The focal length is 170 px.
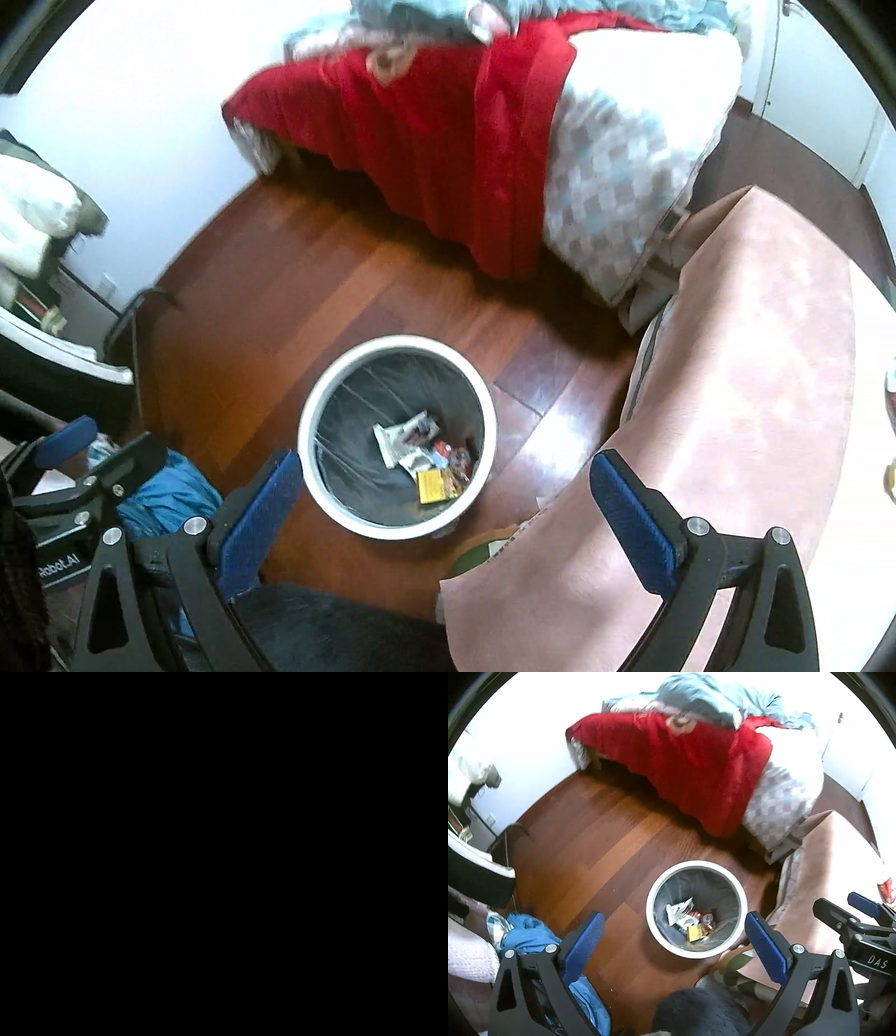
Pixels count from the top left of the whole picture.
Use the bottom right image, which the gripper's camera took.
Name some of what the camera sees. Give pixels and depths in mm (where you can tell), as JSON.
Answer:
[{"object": "round white-rimmed trash bin", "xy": [657, 887], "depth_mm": 413}, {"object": "yellow packet", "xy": [693, 933], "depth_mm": 534}, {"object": "red blanket", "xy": [686, 764], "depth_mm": 582}, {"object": "blue garment", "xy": [529, 934]}]

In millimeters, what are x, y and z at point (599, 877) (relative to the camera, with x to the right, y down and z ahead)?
(-332, 69, 717)

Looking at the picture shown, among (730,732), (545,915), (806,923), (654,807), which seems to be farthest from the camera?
(654,807)

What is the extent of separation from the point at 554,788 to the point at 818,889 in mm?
1627

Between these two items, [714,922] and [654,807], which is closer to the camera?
[714,922]

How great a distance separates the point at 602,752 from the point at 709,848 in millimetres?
874

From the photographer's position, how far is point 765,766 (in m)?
0.425

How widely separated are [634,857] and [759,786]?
595mm

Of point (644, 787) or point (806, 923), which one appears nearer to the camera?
point (806, 923)

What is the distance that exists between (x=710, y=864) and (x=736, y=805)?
10.96 inches

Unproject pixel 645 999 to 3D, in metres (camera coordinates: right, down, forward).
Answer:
(-0.102, 0.499, 0.471)

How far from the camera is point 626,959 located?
0.549m

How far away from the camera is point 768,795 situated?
47.5cm

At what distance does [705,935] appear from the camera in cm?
55.3

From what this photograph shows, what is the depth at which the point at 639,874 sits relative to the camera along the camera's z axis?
0.725 metres

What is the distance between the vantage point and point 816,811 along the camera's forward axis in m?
0.438

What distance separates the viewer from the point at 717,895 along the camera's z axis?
496mm

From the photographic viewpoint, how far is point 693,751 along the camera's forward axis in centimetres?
52.9
